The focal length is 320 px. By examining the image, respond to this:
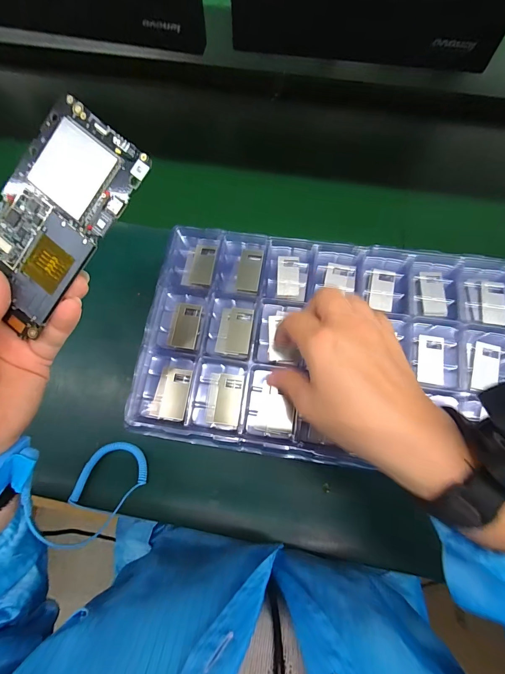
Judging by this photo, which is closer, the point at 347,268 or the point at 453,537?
the point at 453,537

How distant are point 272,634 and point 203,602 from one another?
4.6cm

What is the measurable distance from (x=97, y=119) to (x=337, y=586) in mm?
344

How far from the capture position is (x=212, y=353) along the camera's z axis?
0.969ft

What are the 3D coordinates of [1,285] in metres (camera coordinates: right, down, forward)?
(-0.140, -0.029, 0.178)

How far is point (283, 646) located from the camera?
0.185m

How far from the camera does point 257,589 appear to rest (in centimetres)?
20.9

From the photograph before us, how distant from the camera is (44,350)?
19.8 cm

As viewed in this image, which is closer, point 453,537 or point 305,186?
point 453,537

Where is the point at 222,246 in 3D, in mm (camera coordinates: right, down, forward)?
(-30, -93, 328)

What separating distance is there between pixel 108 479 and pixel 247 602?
0.224 metres

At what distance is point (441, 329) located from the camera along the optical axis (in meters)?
0.298

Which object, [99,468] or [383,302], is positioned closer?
[383,302]

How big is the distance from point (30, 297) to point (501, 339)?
0.372m

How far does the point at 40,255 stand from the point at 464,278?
1.165 feet

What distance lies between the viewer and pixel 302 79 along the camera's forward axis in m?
0.579

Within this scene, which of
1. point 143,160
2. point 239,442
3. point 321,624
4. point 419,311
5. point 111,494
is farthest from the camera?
point 111,494

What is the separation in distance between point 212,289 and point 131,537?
36.9 centimetres

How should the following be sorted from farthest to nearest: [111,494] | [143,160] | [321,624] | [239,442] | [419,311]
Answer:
[111,494] → [419,311] → [239,442] → [321,624] → [143,160]

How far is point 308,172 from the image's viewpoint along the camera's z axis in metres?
0.696

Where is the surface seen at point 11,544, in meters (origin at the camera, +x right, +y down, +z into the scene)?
(-0.163, 0.140, 0.216)

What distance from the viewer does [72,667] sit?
17.2 cm

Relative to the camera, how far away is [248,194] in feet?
2.246
